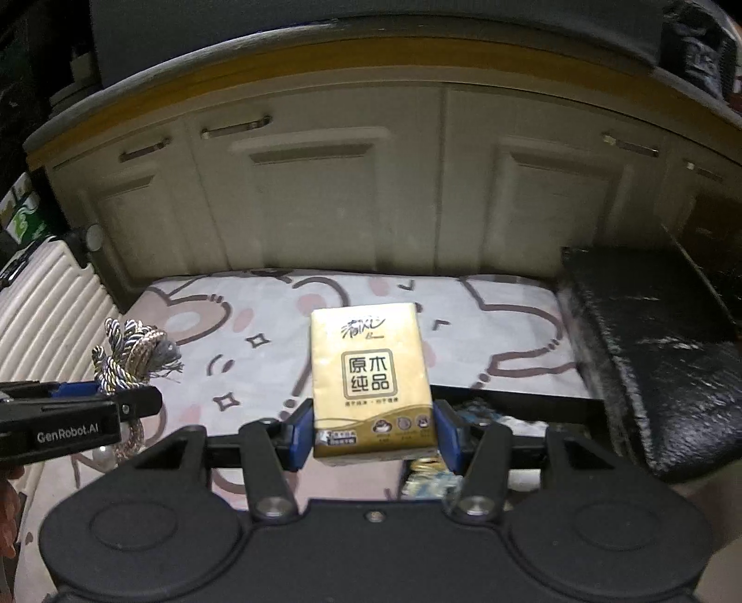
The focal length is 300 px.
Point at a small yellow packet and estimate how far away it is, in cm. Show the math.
Position in the image: (369, 377)
Edge pixels: (313, 388), (427, 378)
Size in the image = sqrt((427 - 313)^2 + (388 - 378)^2) = 114 px
Physical size: about 4.9 cm
Distance from the camera = focal length * physical size / size in the image = 300 * 4.9 / 114 = 12.9 cm
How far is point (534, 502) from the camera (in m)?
0.05
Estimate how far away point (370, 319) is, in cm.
13.8
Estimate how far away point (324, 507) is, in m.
0.06
